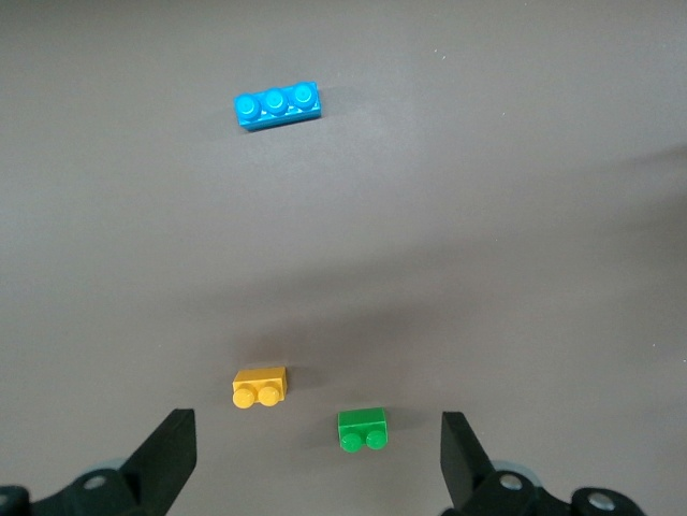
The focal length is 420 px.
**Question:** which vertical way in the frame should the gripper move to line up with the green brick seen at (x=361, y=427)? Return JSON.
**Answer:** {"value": "down"}

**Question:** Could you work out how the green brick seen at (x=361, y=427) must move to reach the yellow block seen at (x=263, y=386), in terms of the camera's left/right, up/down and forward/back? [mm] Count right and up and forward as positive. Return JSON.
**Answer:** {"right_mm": -123, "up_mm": 60, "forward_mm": -21}

